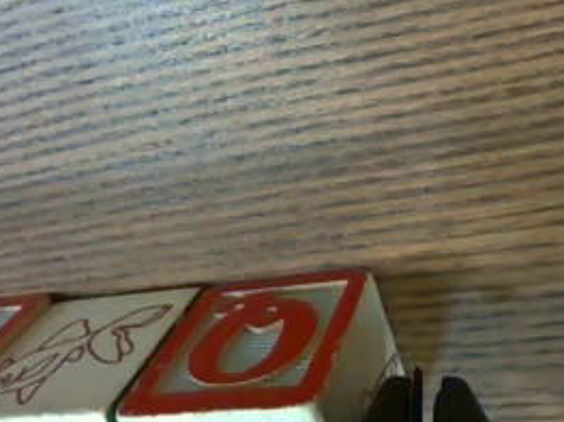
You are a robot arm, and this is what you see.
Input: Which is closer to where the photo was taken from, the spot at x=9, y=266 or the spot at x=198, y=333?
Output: spot at x=198, y=333
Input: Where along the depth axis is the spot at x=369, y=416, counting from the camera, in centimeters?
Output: 8.1
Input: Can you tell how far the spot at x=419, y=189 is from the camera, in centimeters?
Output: 10.0
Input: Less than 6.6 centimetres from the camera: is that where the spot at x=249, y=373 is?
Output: no
